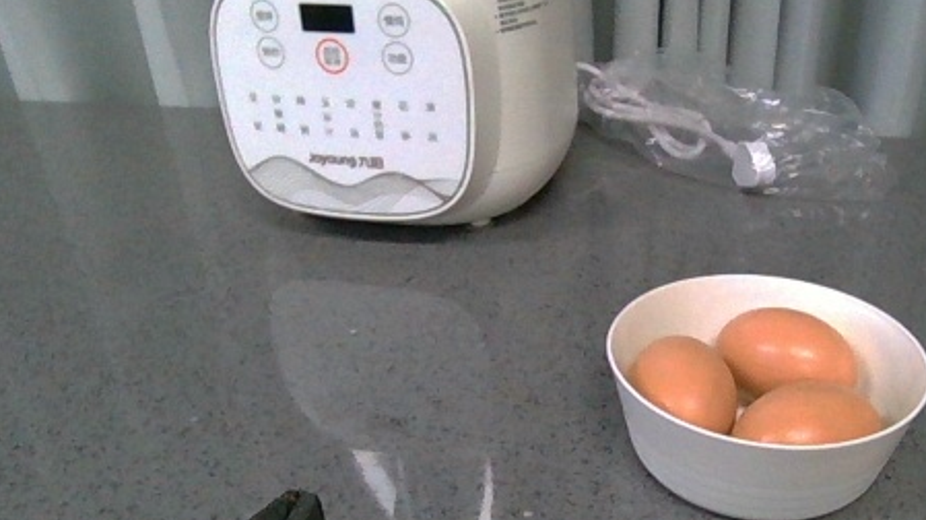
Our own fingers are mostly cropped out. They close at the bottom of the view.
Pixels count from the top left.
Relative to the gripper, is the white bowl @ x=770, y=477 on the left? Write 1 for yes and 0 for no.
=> 0
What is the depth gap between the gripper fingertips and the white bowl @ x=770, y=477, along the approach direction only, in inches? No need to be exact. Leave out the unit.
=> 5
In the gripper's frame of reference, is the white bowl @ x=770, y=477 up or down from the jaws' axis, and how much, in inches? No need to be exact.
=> down by 4
